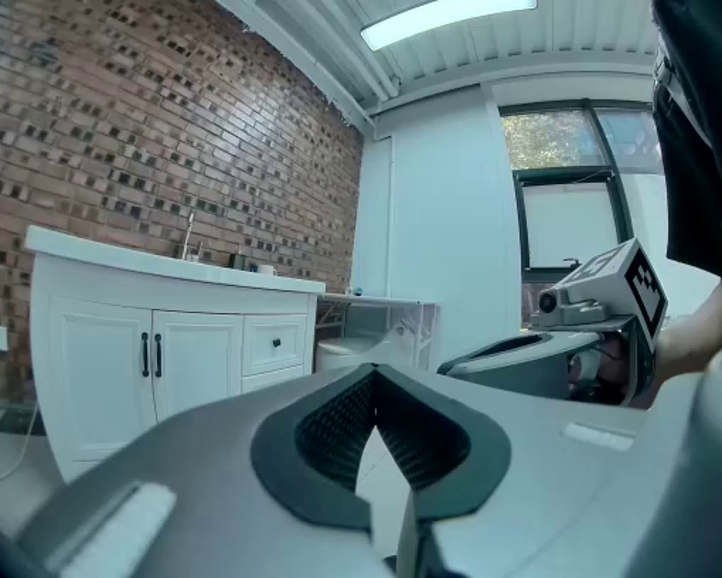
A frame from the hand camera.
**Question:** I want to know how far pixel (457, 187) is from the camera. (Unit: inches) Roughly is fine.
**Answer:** 58 inches.

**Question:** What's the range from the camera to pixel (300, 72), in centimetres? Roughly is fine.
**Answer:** 122 centimetres.

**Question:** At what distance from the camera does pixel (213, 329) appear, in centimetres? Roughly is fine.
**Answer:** 61 centimetres.

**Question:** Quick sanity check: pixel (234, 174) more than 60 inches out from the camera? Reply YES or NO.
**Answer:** NO.

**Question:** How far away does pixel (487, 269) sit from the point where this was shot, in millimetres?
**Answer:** 1336 millimetres.

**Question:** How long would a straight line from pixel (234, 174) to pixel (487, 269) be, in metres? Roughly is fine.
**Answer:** 1.72 metres.

